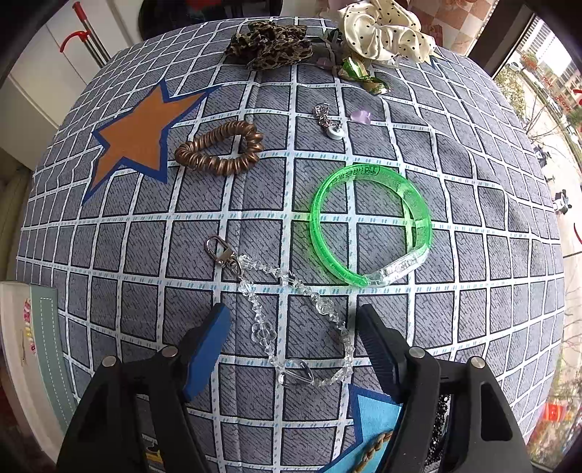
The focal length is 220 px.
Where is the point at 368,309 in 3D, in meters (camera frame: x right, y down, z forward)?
(0.042, 0.034, 0.117)

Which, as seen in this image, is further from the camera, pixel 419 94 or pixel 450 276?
pixel 419 94

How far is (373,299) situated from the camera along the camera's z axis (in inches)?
5.41

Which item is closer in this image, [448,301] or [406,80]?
[448,301]

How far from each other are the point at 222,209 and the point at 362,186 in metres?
0.103

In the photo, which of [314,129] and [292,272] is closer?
[292,272]

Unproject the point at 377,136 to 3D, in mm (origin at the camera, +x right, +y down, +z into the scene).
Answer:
(72, -96, 166)

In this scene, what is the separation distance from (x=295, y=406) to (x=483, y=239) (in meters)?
0.202

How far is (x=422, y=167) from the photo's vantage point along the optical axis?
159 millimetres

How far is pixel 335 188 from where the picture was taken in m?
0.154

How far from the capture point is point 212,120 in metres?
0.168

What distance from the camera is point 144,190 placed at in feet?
0.513

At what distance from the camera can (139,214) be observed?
152 mm

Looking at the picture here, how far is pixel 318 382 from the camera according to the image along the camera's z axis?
0.416 feet

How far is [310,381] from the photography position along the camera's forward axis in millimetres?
127

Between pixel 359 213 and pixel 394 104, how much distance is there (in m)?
0.133

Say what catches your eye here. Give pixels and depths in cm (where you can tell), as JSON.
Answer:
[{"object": "grey checked cloth", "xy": [473, 328], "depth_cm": 13.0}, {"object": "green bangle", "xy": [371, 226]}, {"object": "clear bead chain", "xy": [291, 320]}]

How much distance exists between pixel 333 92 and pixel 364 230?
0.141 meters
